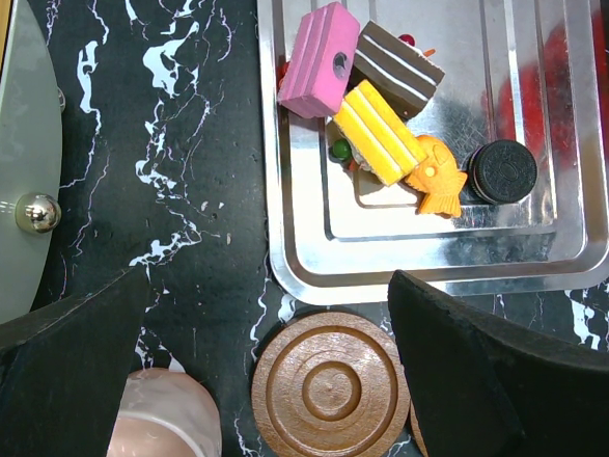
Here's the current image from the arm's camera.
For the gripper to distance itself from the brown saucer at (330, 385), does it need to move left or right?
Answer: left
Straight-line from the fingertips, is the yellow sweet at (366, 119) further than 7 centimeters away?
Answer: yes
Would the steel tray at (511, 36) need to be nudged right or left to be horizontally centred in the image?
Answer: left
